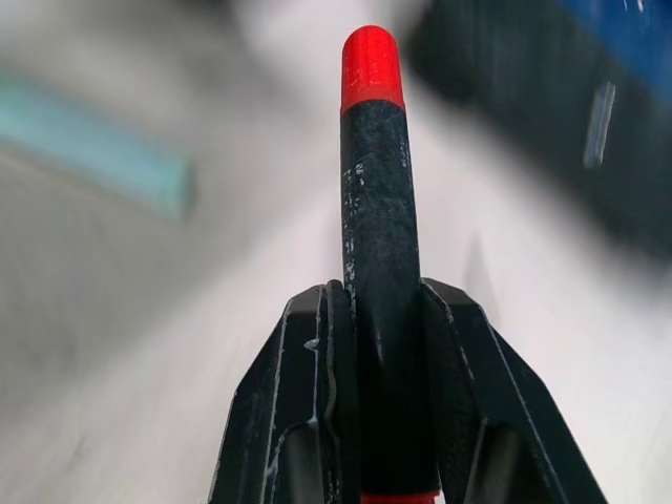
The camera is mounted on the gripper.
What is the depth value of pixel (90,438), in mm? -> 141 millimeters from the camera.
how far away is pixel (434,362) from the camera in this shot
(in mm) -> I'd say 77 millimeters.
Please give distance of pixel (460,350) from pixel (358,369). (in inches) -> ~0.9 inches
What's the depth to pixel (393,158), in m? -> Pixel (393,158) sits about 0.102 meters away.
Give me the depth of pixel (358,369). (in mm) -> 80 millimeters.
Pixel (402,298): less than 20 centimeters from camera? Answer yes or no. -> yes
